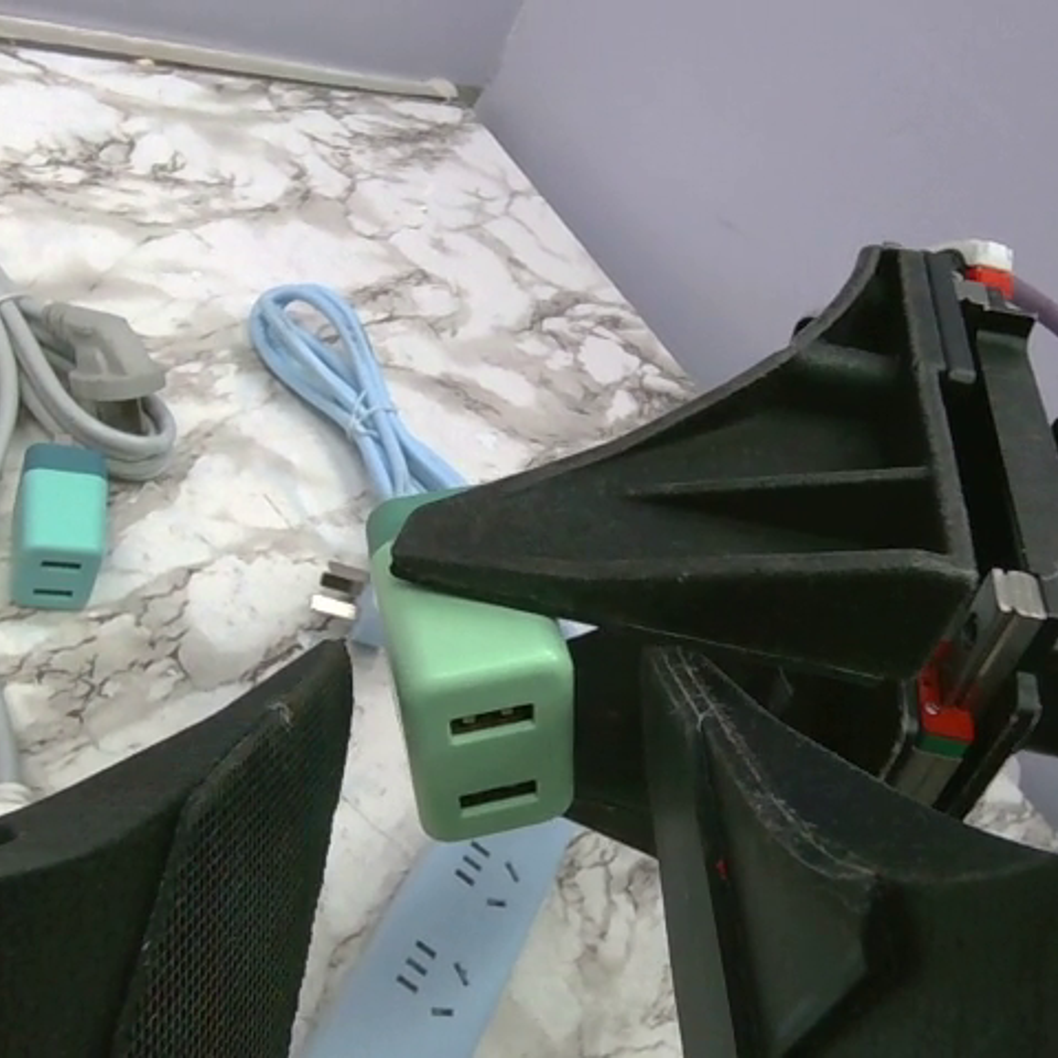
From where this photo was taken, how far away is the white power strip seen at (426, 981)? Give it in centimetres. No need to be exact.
30

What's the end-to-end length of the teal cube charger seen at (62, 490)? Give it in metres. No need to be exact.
0.06

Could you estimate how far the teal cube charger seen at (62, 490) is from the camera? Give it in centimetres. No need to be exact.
33

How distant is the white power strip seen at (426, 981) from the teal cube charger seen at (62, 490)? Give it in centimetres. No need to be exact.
20

